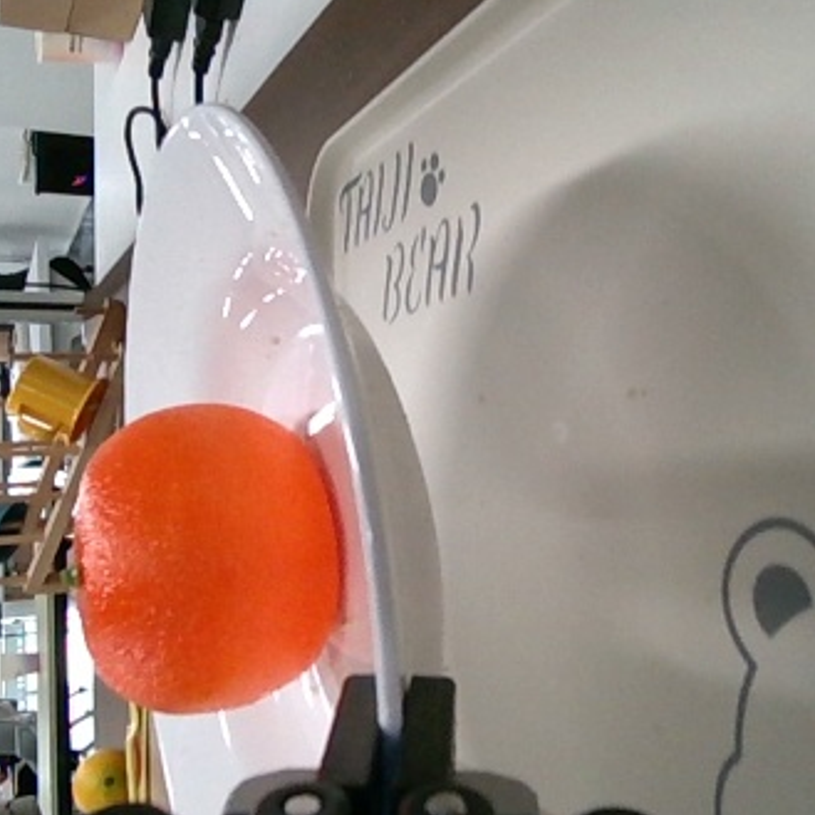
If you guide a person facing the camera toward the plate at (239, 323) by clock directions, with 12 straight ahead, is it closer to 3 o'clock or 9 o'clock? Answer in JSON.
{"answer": "3 o'clock"}
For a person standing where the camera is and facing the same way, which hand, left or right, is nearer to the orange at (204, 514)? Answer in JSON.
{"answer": "left"}
